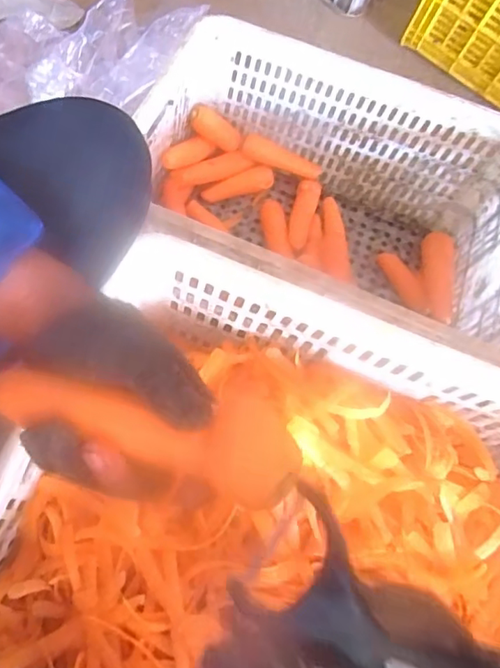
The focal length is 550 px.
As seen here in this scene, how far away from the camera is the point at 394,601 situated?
0.808 feet

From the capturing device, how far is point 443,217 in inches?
37.66

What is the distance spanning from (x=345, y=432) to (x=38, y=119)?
0.443 m

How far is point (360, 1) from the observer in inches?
45.26

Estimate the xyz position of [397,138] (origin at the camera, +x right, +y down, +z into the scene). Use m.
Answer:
(0.221, -0.302, 0.832)

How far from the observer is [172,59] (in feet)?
2.302

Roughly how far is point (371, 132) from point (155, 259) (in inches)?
17.76

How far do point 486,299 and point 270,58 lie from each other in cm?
44.9

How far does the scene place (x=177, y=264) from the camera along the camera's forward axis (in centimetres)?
57.8

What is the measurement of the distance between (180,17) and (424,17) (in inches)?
23.12

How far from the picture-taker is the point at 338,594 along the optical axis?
0.828ft

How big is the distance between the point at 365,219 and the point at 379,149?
0.494 feet

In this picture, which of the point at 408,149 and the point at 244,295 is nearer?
the point at 244,295

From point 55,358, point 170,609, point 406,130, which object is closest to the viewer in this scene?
point 55,358

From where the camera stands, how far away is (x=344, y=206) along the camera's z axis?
3.268 ft

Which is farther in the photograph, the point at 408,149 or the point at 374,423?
the point at 408,149

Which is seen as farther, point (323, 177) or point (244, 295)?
point (323, 177)

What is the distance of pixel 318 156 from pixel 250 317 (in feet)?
1.375

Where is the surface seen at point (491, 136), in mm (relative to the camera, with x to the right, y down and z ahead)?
(329, -278, 773)

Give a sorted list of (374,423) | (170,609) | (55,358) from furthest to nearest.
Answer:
(374,423), (170,609), (55,358)

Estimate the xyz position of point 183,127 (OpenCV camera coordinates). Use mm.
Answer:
(-109, -340, 851)

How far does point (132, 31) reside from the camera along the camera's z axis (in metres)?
0.797

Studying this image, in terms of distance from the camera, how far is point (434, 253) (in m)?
0.970
